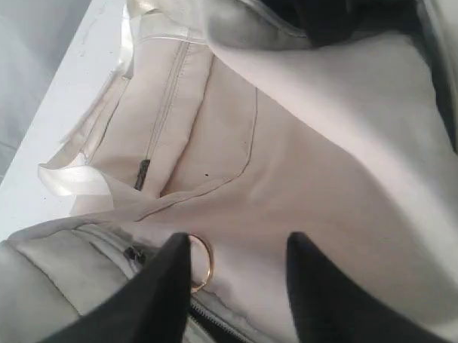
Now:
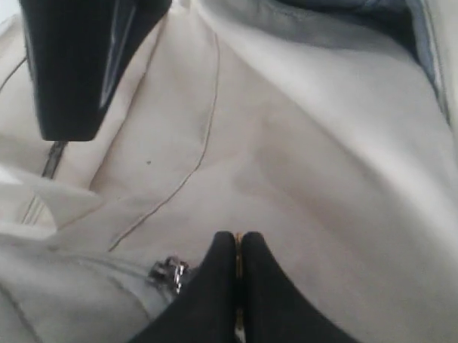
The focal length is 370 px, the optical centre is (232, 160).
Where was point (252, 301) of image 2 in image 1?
on the gripper
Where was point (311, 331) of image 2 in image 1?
on the gripper
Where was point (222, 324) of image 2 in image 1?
on the gripper
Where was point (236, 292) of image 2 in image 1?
on the gripper
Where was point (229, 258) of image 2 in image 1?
on the gripper
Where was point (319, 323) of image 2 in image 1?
on the gripper
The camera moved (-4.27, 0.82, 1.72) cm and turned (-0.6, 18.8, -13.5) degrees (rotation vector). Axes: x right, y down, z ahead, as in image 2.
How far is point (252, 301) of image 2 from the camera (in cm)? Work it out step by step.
Match in image 1: it moves with the camera, so can't triangulate
Depth by eye ≈ 7.9 cm
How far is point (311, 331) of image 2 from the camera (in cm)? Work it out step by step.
Match in image 1: it moves with the camera, so can't triangulate
Depth by eye ≈ 6.7 cm
